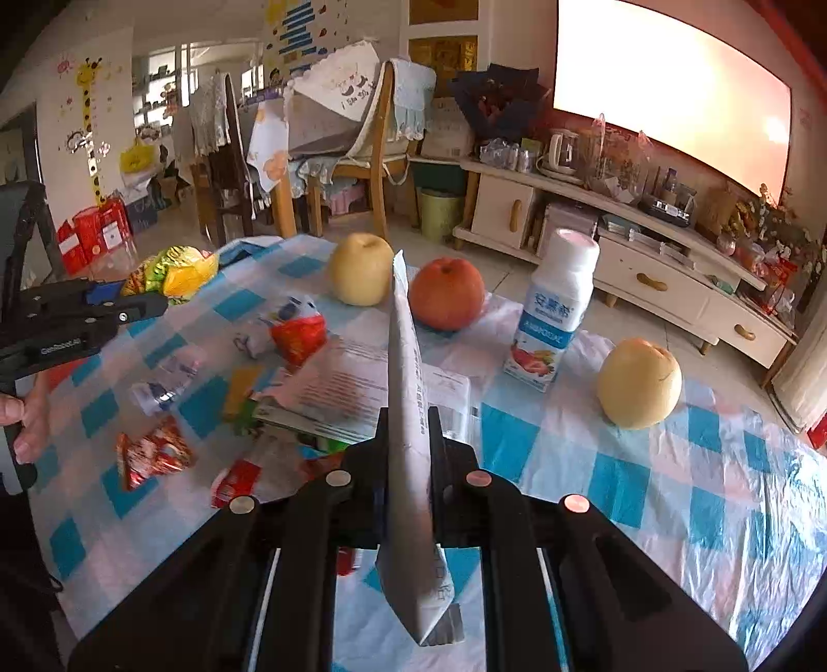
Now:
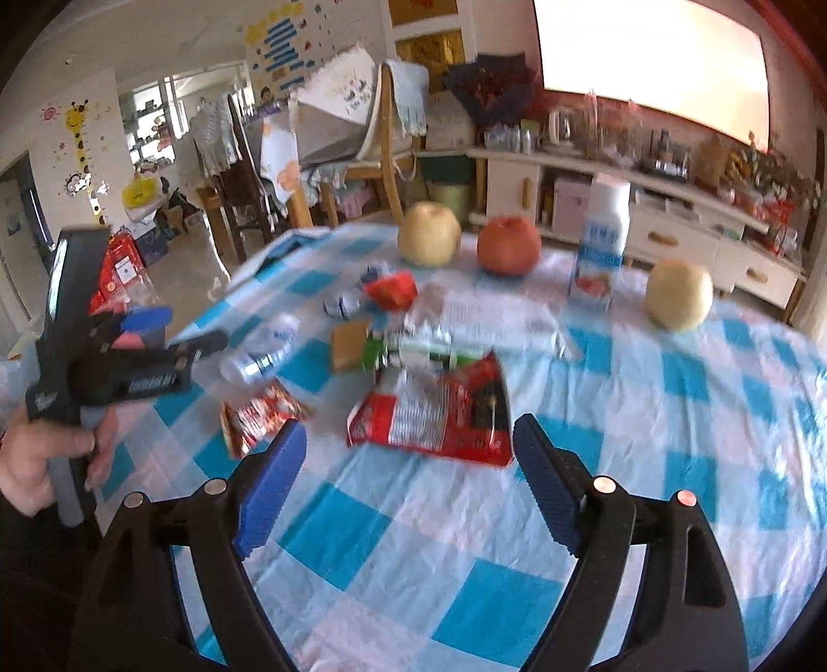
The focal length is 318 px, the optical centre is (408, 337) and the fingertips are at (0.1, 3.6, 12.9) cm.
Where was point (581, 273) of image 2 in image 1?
[519, 345]
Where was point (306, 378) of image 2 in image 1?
[198, 420]
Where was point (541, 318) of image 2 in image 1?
[454, 397]
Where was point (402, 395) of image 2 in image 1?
[266, 470]
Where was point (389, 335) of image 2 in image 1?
[262, 403]
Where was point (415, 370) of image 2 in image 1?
[285, 445]
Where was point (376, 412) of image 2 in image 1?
[239, 481]
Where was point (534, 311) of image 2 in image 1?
[449, 387]
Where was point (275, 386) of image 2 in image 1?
[166, 427]
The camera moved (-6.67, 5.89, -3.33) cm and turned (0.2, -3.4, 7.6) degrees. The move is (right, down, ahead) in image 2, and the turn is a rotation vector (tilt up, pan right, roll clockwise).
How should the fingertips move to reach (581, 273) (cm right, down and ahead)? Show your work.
Same point in image 1: (519, 345)
Lens distortion: too large to triangulate
Estimated depth ≈ 28.6 cm
Right of the camera ≈ 17.6 cm
Down from the camera ≈ -6.5 cm
Offset = (right, down, depth) − fingertips = (17.6, -6.5, 28.6) − (0.1, 3.6, 12.9) = (17.5, -10.1, 15.7) cm
Is that point where the fingertips would close? no
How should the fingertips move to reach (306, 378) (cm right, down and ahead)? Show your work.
Same point in image 1: (198, 420)
Lens distortion: too large to triangulate
Estimated depth ≈ 26.8 cm
Right of the camera ≈ -9.0 cm
Down from the camera ≈ 3.6 cm
Offset = (right, down, depth) − fingertips = (-9.0, 3.6, 26.8) − (0.1, 3.6, 12.9) = (-9.1, 0.0, 13.9) cm
Is that point where the fingertips would close? no
